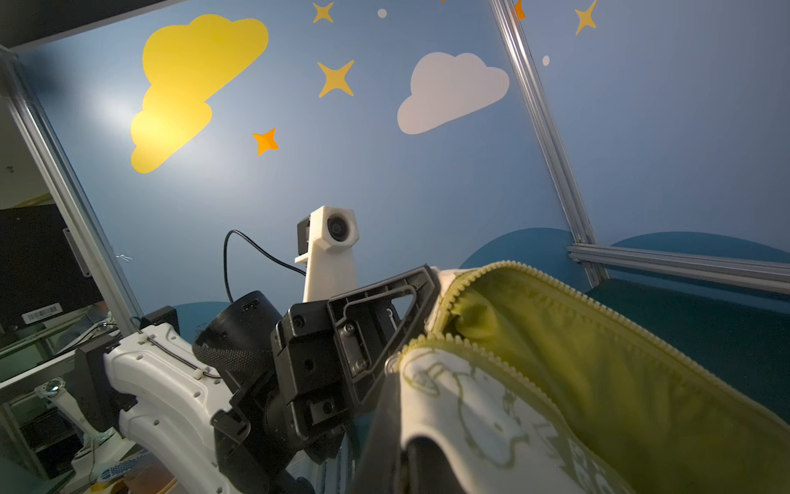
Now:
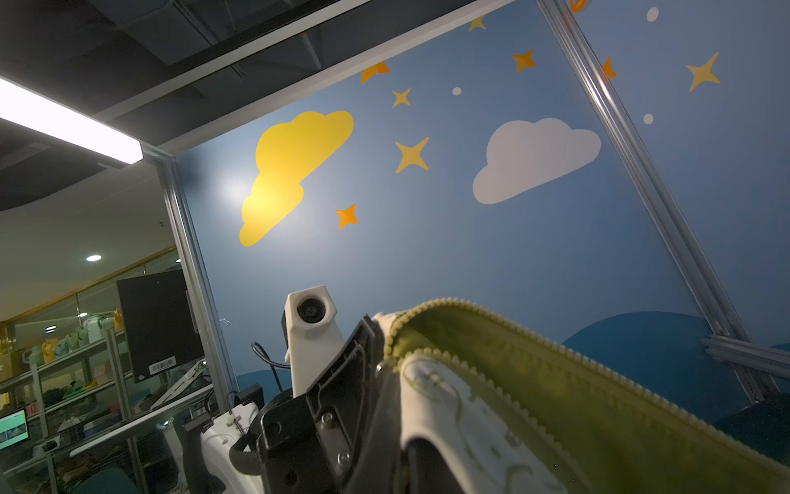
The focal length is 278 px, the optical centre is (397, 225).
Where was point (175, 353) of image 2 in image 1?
[59, 299]
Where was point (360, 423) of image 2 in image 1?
moved
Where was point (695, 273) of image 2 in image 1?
[568, 196]
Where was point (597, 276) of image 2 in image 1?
[499, 201]
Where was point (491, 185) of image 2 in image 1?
[414, 116]
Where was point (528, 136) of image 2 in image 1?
[448, 68]
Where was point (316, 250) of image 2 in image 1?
[232, 178]
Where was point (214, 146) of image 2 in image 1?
[79, 46]
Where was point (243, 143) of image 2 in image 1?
[123, 46]
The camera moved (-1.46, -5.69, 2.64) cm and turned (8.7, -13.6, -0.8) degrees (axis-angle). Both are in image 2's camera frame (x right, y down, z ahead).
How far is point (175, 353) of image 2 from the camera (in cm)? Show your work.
Same point in image 1: (59, 299)
Lens distortion: small, but non-square pixels can throw off triangulation
Estimated depth ≈ 70.1 cm
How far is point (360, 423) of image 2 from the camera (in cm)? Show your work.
Same point in image 1: it moved, so can't triangulate
Estimated depth ≈ 13.4 cm
